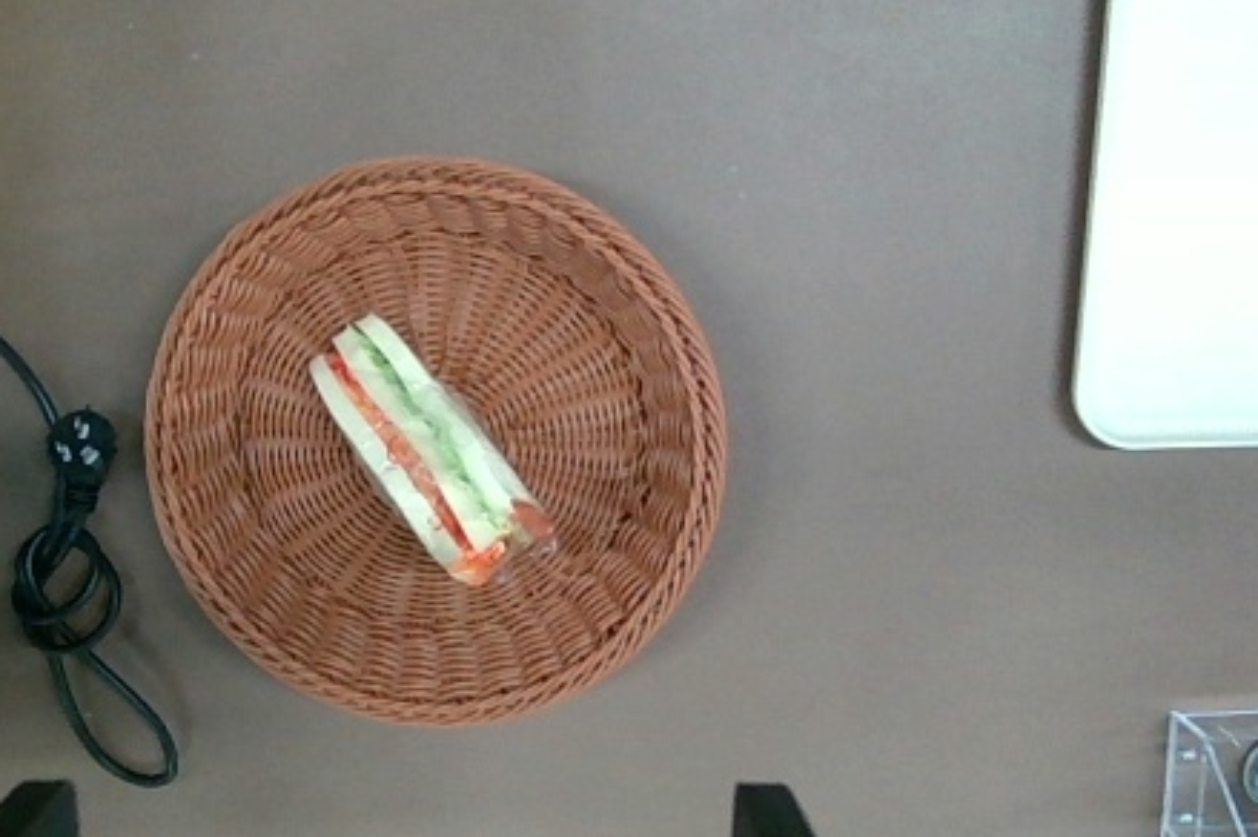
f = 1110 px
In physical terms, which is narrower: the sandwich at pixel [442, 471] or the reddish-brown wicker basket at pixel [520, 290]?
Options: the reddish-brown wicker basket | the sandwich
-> the sandwich
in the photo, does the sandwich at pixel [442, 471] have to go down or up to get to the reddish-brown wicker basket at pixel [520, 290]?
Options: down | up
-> up
